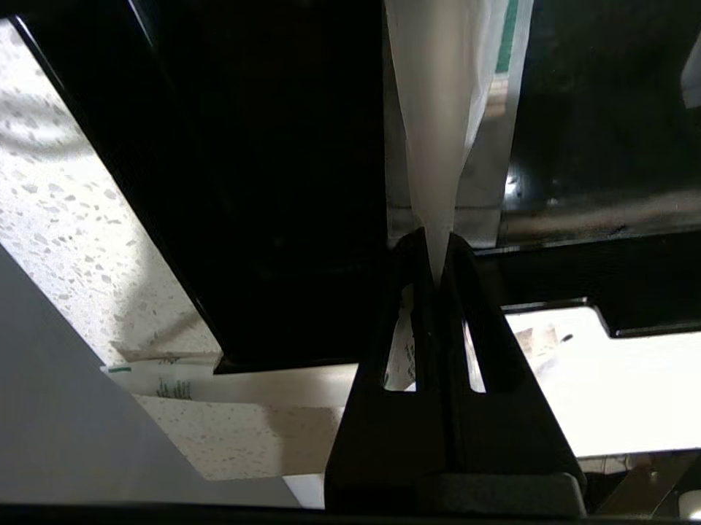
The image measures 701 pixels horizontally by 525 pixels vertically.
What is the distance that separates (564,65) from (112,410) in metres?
1.398

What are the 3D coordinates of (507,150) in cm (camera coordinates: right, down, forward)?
(5.1, -3.6, 15.1)

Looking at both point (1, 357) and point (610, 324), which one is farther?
point (1, 357)

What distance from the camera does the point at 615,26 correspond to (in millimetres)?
127

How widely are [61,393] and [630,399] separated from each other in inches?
49.02

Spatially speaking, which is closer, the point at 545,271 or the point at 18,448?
the point at 545,271

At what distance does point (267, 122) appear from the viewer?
0.159 metres

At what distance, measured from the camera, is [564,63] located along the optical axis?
5.28 inches

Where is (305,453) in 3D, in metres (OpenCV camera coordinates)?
(-0.027, 0.118, 0.296)

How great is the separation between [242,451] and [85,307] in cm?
13.1

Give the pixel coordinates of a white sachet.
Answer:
(436, 123)

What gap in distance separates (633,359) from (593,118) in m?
0.134

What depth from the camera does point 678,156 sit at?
0.143 meters

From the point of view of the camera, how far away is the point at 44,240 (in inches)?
8.32

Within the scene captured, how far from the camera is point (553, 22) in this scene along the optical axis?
0.421ft

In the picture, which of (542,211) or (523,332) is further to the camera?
(523,332)

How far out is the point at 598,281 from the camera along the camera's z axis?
14.9cm

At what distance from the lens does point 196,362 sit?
0.246m
